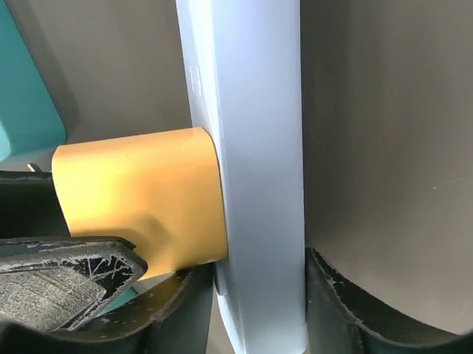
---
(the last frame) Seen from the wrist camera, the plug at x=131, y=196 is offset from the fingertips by 3 cm to the left.
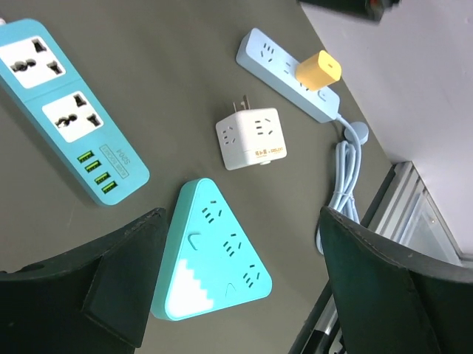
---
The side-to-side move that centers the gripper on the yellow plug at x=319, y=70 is 10 cm to the right.
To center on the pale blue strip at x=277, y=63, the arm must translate right.
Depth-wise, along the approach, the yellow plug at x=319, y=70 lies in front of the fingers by 26 cm.
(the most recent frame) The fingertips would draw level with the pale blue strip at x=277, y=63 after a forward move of 27 cm.
